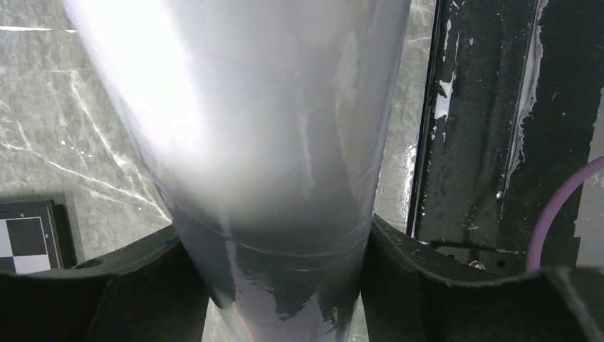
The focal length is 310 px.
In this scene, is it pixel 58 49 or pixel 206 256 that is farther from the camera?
pixel 58 49

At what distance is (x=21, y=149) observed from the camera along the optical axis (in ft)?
0.960

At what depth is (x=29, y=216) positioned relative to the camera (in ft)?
0.912

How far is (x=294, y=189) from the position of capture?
6.4 centimetres

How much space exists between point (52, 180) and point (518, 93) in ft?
1.374

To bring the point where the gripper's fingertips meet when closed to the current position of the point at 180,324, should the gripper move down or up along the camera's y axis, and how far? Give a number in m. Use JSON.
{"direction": "down", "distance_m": 0.030}

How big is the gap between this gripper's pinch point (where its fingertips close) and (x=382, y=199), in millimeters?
136

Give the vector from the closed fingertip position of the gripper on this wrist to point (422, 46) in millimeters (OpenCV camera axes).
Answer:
(102, -118, 94)

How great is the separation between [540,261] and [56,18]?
46.6 cm

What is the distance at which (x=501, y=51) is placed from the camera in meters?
0.236

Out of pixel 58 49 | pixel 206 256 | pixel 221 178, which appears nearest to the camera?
pixel 221 178

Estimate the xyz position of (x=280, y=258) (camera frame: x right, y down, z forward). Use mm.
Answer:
(-5, 21, 76)

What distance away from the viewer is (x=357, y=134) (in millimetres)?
63

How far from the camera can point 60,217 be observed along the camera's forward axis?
0.945 feet

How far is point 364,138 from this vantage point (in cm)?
6.5

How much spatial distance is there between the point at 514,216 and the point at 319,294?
23.1cm

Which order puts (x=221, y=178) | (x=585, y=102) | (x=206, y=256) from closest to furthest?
(x=221, y=178) < (x=206, y=256) < (x=585, y=102)

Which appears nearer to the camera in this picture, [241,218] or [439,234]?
[241,218]

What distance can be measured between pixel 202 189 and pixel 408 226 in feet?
0.760

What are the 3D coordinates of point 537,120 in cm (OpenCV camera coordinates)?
(18.4, -4.1, 23.6)

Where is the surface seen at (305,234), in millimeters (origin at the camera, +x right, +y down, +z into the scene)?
(1, 14, 72)

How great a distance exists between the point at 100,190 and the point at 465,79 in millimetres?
336

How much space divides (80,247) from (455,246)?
350 mm

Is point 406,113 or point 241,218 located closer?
point 241,218

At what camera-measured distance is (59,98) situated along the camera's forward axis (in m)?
0.282

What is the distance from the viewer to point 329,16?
4.7cm

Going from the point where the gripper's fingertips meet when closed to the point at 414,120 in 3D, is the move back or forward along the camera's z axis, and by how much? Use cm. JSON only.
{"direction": "forward", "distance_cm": 10.2}
